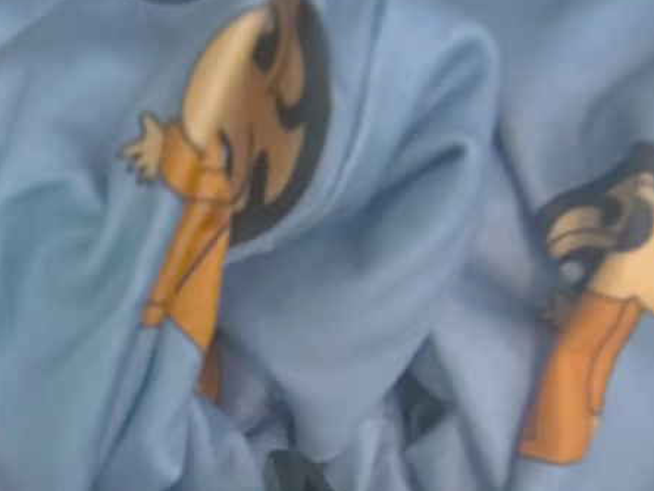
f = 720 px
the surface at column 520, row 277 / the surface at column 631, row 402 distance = 24 mm
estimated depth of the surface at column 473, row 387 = 119 mm
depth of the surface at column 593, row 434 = 118 mm
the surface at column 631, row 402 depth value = 119 mm
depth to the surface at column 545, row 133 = 126 mm
